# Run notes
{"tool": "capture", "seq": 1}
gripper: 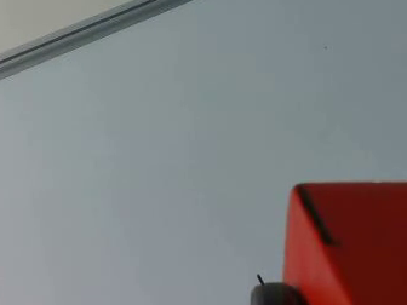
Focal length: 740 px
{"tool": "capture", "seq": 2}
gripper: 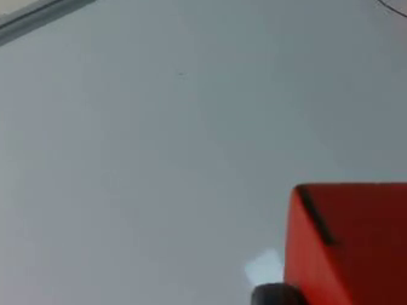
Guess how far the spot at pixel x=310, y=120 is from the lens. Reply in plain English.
Roughly 0.464 m.
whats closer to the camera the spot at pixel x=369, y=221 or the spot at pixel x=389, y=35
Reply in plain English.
The spot at pixel x=369, y=221 is closest.
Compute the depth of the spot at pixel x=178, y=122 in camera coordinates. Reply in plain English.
Close to 0.447 m.
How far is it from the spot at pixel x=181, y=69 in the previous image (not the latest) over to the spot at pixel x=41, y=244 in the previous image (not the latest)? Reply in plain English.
Close to 0.143 m.
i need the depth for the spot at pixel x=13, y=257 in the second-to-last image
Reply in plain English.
I'd say 0.433 m.
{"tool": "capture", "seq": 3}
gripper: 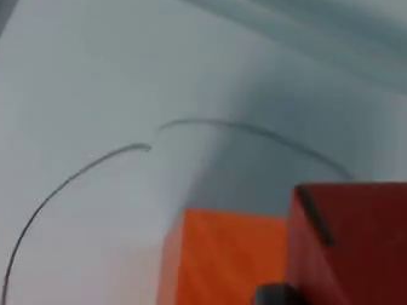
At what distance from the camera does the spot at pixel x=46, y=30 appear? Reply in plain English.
0.282 m or so.
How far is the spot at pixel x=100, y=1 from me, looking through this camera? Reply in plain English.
The depth is 0.289 m.
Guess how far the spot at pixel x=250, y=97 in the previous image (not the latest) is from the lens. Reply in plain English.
0.462 m from the camera.
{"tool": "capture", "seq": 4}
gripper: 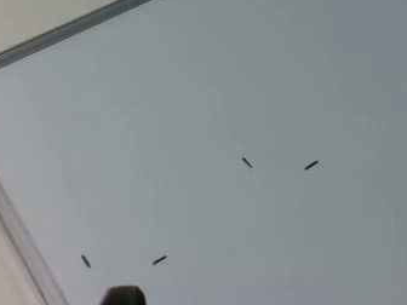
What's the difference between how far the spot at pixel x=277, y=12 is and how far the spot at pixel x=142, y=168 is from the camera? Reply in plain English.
By about 0.091 m.
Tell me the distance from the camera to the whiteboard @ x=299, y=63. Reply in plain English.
The camera is 0.544 m from the whiteboard @ x=299, y=63.
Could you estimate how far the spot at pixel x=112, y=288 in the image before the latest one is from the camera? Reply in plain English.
Its depth is about 0.263 m.
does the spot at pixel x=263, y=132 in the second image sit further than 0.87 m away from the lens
Nope
